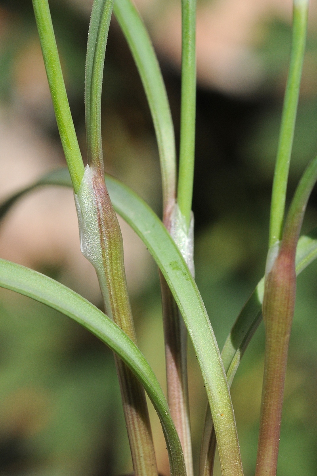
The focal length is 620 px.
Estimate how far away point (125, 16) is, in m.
0.09
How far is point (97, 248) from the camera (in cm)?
7.2
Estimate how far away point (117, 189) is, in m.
0.08
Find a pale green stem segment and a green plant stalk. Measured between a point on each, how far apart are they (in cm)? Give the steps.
Pale green stem segment: at (108, 240), depth ≈ 7.2 cm
Green plant stalk: at (167, 173), depth ≈ 8.5 cm
Offset in the image plane ≈ 1.1 cm
Depth offset = 8.5 - 7.2 = 1.3 cm
Distance = √(offset in the image plane² + depth offset²) = √(1.1² + 1.3²) = 1.7 cm
